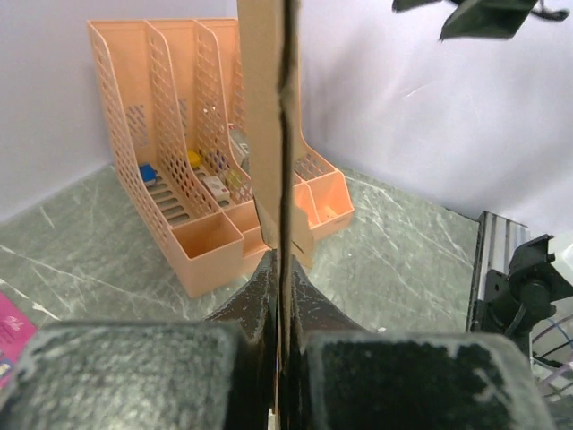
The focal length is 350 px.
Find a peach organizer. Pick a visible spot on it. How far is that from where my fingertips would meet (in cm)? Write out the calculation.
Where the fingertips would meet: at (288, 261), depth ~ 14.9 cm
Peach organizer: at (170, 76), depth ~ 51.8 cm
Forward = object depth - fingertip depth = 51.8 - 14.9 = 36.9 cm
Right of the fingertips ~ -17.2 cm
Down from the fingertips ~ -22.8 cm
Distance = sqrt(forward**2 + right**2 + down**2) = sqrt(36.9**2 + (-17.2)**2 + (-22.8)**2) = 46.7 cm
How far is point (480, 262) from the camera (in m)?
0.658
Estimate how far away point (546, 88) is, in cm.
60.3
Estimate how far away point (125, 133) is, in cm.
51.2
